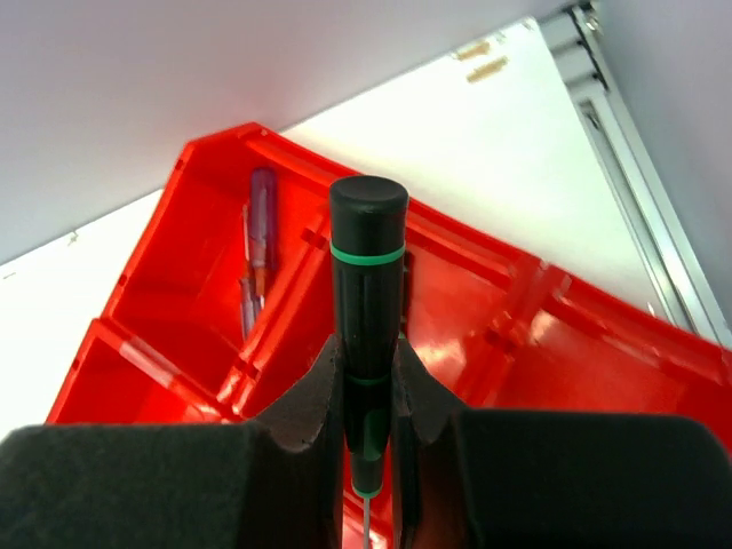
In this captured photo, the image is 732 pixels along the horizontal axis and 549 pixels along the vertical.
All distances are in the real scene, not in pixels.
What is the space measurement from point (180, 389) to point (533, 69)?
12.84 inches

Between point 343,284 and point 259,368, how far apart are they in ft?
0.596

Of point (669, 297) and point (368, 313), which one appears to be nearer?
point (368, 313)

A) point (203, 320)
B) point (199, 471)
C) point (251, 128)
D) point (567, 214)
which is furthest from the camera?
point (203, 320)

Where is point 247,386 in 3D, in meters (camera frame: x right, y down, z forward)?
(-0.075, 0.065, 0.270)

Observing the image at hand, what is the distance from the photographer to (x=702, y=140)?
273mm

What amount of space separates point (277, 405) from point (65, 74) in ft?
0.955

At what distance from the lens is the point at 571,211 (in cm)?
30.5

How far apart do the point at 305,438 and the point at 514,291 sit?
19.9 cm

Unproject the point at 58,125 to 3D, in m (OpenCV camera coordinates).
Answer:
(-0.217, -0.105, 0.308)

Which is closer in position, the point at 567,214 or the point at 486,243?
the point at 486,243

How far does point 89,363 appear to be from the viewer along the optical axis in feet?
0.993

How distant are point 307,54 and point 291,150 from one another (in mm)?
67

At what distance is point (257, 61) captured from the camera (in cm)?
30.6

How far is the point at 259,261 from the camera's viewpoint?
13.58 inches

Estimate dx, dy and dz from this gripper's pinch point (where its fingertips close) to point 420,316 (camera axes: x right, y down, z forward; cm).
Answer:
(3.7, 0.4, 17.2)

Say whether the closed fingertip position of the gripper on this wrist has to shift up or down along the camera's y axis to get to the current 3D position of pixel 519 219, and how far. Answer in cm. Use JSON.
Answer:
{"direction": "up", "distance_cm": 6.4}

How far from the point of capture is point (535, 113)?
32.0cm

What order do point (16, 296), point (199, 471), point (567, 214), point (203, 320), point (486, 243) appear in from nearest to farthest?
point (199, 471) → point (486, 243) → point (567, 214) → point (203, 320) → point (16, 296)

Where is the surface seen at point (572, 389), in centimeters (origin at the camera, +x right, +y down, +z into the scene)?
(13.0, 7.2, 28.9)

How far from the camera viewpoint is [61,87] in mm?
280

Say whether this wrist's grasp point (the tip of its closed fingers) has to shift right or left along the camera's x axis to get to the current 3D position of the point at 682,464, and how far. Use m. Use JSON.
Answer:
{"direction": "right", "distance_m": 0.024}

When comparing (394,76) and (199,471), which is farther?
(394,76)

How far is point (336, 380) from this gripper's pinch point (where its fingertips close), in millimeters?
44

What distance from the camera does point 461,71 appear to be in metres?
0.339

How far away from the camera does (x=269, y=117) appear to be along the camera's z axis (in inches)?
14.22

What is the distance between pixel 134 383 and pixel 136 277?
0.095 meters
